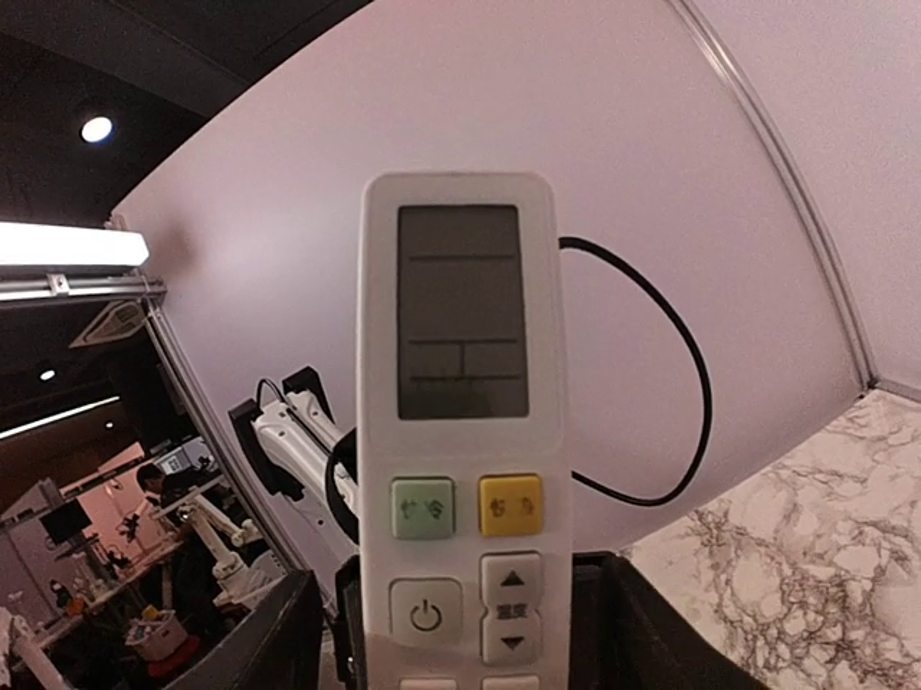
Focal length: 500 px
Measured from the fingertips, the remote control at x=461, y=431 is 4.0 cm away.
